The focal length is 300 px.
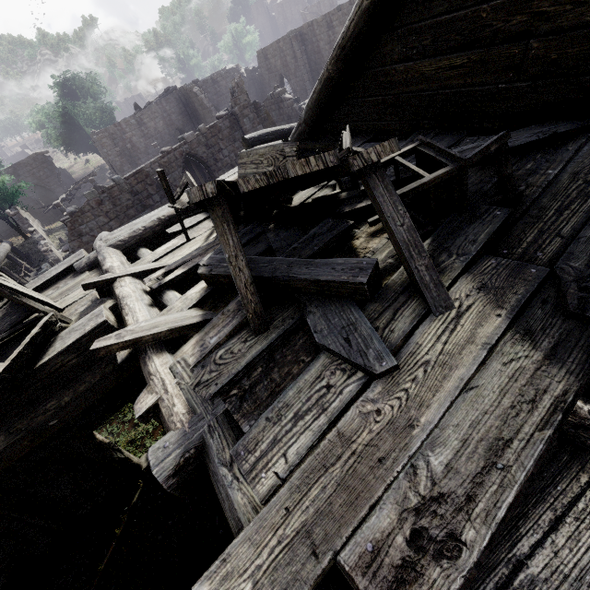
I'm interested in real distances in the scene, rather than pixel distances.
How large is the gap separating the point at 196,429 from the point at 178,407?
27 centimetres

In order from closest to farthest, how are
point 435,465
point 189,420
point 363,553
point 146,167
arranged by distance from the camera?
point 363,553 < point 435,465 < point 189,420 < point 146,167

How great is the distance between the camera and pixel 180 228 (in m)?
5.14

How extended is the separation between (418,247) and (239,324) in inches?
60.1

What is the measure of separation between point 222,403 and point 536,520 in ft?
5.68

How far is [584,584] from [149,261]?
5.09 meters

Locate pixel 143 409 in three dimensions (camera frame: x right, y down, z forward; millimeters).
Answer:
(-1165, 881, 2266)

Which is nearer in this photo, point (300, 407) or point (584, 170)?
point (300, 407)

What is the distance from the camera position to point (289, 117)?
22.7 m

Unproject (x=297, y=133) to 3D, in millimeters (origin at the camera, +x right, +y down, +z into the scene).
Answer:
(47, -3318, 6051)

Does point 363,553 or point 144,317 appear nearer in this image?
point 363,553

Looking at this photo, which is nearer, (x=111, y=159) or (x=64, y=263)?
(x=64, y=263)

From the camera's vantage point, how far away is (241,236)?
3.84 metres

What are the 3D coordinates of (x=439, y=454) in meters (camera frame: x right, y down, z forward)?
(0.67, 0.74, 1.37)

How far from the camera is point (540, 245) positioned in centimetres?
201

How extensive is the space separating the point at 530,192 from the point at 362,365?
6.92ft

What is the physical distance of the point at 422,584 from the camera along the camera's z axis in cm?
110

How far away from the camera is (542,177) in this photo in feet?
8.23

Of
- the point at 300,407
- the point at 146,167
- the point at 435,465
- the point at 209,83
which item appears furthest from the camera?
the point at 209,83

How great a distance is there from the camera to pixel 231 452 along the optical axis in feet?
5.79

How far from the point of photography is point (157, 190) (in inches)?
634

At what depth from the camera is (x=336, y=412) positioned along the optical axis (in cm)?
168

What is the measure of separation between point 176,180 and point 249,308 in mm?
16914
